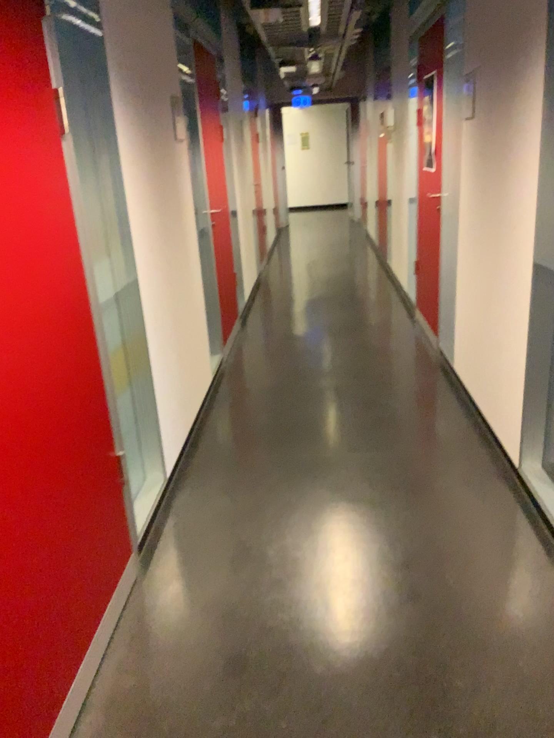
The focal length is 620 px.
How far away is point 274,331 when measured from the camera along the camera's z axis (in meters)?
4.97

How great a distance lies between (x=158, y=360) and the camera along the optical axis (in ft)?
8.75

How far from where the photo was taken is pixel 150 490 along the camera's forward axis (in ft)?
8.65

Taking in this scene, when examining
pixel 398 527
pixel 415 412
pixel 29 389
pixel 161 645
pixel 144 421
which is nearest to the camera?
pixel 29 389

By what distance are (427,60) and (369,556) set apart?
330cm

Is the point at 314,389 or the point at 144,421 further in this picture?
the point at 314,389

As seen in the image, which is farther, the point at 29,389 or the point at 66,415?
the point at 66,415

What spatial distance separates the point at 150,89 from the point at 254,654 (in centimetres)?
222

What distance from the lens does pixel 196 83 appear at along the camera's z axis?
150 inches

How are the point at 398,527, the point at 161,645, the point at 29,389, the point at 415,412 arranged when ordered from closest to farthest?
1. the point at 29,389
2. the point at 161,645
3. the point at 398,527
4. the point at 415,412

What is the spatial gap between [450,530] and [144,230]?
5.61ft

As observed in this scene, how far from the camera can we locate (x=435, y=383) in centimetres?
377

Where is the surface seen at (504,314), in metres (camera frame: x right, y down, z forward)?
(0.95, -0.19, 2.56)

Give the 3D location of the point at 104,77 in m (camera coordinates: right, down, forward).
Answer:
(-0.63, -1.03, 2.26)

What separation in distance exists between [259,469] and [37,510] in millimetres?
1485

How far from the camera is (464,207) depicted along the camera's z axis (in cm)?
334

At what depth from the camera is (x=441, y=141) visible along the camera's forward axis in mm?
3416

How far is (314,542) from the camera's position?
2.34 meters

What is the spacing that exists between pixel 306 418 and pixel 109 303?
61.0 inches

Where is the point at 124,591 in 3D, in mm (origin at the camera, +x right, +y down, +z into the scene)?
(-521, 791, 2121)

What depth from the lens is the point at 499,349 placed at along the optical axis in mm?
2639

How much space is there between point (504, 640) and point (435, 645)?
209 millimetres
